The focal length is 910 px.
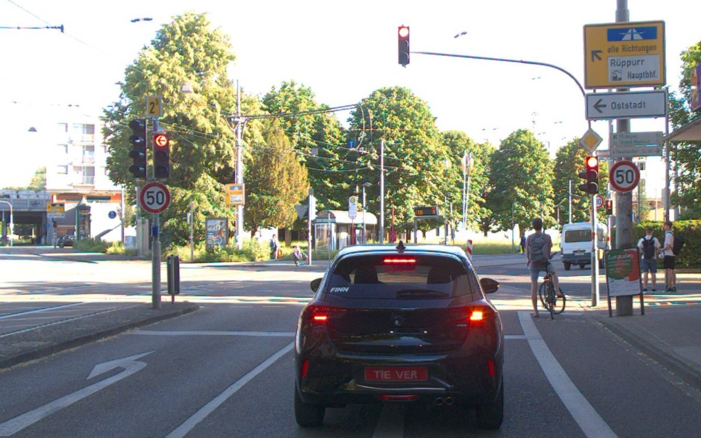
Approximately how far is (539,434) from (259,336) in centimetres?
763

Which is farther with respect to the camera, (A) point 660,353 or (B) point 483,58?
(B) point 483,58

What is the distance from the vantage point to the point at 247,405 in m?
8.31

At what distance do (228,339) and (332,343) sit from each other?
6622 mm

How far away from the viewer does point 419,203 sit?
77.1 metres

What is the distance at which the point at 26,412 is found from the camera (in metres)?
8.06

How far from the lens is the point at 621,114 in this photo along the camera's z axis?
17149 millimetres

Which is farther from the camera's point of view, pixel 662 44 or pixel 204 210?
pixel 204 210

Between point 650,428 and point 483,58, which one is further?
point 483,58

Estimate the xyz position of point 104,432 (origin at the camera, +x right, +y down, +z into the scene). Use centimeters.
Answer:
(-190, 158, 724)

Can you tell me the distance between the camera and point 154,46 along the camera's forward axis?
6287cm

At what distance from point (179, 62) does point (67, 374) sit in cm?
5002

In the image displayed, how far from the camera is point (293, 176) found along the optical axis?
64059mm

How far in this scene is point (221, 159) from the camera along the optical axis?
197ft

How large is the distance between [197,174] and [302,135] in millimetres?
15024

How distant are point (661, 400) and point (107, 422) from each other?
16.4ft

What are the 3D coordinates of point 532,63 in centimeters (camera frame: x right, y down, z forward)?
(413, -336, 2047)

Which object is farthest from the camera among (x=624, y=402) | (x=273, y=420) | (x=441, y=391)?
(x=624, y=402)

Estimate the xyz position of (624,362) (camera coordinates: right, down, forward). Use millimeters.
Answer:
(3360, 1675, 10905)

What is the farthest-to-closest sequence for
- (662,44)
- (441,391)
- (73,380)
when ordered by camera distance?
(662,44) > (73,380) > (441,391)

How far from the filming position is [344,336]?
276 inches

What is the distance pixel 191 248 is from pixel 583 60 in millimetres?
47807

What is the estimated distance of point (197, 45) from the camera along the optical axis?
59.6m
